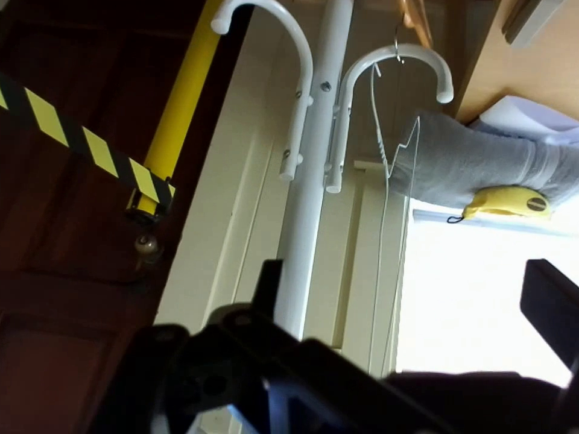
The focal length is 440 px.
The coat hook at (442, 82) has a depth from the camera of 0.49m.
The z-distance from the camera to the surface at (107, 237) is 1.19m.
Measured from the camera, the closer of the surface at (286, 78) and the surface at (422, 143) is the surface at (422, 143).
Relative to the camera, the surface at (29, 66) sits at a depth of 1.49m.
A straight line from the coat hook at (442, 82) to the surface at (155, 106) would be 1.07m long.
